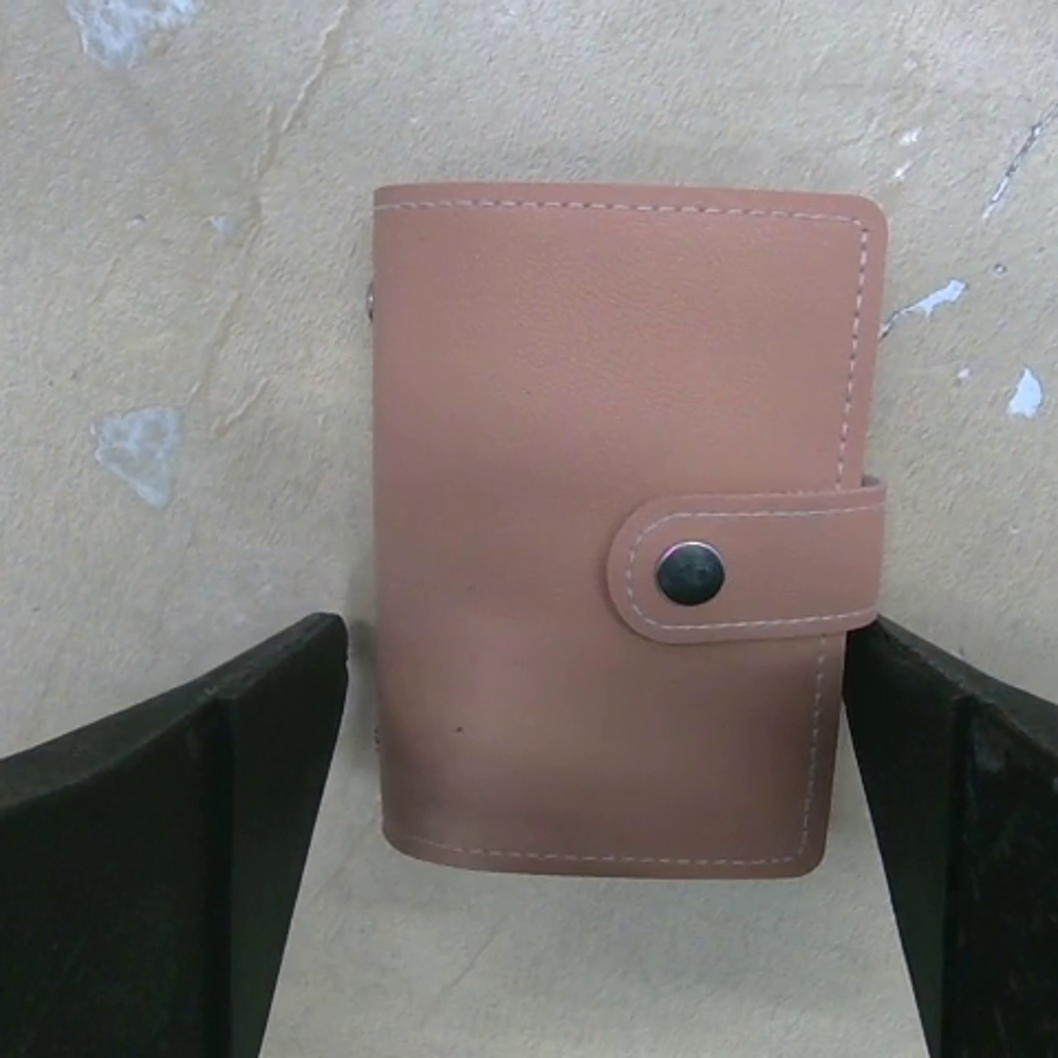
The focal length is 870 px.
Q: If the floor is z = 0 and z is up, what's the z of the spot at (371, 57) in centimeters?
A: Its height is 0.0 centimetres.
